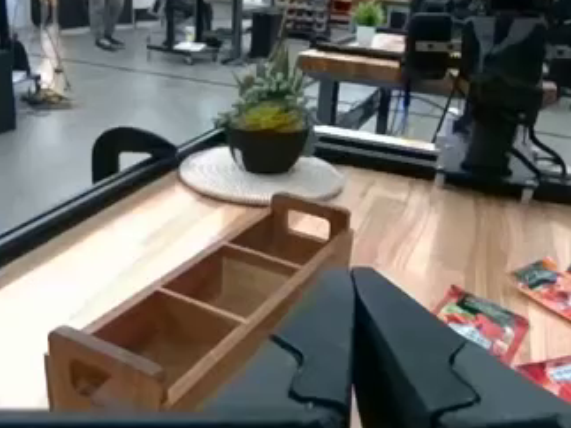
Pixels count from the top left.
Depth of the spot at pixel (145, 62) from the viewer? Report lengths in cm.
545.6 cm.

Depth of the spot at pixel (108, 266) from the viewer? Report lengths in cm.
47.5 cm.

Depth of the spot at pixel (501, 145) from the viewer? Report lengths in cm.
70.4 cm.

